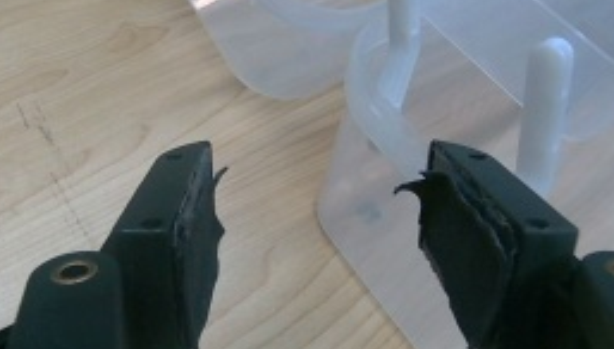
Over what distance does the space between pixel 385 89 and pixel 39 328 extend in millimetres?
138

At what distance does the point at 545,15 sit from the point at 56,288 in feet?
0.414

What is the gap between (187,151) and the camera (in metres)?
0.108

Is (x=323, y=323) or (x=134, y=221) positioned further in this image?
(x=323, y=323)

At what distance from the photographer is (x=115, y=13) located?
1.054ft

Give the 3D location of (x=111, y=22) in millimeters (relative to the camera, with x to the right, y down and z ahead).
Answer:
(-121, -93, 316)

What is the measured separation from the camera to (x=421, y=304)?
24.7cm

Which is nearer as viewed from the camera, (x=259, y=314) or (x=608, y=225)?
(x=259, y=314)

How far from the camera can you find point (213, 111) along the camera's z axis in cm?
29.2

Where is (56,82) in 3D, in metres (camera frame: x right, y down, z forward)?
(-0.141, -0.052, 0.286)

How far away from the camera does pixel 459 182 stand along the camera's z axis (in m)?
0.100

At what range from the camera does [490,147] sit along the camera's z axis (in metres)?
0.307

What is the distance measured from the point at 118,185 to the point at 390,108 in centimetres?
15.1

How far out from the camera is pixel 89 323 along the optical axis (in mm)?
62

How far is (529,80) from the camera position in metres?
0.138

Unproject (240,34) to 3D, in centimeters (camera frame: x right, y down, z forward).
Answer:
(-4.2, -8.7, 32.6)

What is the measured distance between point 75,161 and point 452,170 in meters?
0.216

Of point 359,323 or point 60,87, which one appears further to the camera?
point 60,87

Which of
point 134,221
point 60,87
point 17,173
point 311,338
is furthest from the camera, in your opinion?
point 60,87

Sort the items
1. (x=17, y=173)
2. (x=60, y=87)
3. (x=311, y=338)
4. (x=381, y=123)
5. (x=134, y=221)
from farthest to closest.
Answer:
1. (x=60, y=87)
2. (x=17, y=173)
3. (x=311, y=338)
4. (x=381, y=123)
5. (x=134, y=221)

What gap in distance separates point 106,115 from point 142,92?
0.025 metres

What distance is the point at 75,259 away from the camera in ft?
0.244

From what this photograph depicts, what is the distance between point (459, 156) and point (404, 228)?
0.550 ft
